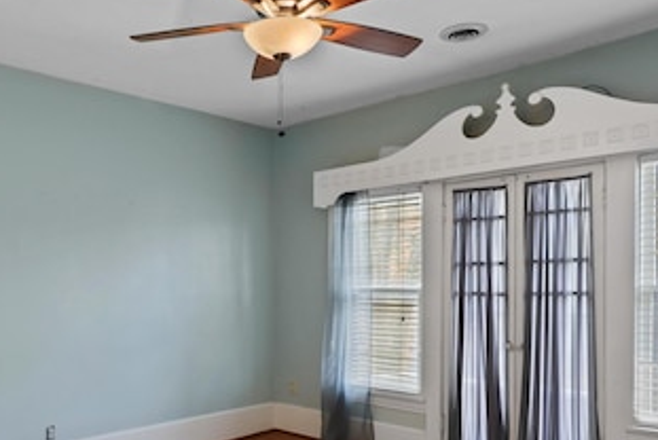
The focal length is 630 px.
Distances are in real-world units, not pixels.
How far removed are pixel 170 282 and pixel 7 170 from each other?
160 cm

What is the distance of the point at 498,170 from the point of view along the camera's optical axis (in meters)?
4.68

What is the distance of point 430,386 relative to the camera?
193 inches

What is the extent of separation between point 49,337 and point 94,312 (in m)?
0.40

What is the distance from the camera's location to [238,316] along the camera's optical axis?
5.60 m

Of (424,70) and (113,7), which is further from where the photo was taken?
(424,70)

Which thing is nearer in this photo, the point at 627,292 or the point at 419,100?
the point at 627,292

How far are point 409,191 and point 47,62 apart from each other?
9.36 feet

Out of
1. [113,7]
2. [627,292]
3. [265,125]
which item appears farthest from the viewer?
[265,125]

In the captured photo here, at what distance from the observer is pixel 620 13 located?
401cm

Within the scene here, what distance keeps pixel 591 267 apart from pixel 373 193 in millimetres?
1729

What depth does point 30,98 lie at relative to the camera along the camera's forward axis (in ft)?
13.5

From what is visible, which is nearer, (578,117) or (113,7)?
(113,7)

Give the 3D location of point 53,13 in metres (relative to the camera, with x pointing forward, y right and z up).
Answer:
(3.34, -1.50, 1.12)

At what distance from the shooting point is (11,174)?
3.96 meters

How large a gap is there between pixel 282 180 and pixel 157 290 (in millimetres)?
1765

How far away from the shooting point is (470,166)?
4.74 m

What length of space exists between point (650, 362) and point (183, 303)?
325 centimetres

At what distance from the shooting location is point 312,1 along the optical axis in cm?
270

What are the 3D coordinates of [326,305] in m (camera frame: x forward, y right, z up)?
(5.42, -0.05, -0.74)

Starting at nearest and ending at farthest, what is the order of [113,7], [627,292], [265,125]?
[113,7], [627,292], [265,125]

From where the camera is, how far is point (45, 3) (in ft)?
10.5

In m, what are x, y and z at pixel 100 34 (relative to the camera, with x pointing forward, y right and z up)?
(3.65, -1.36, 1.09)
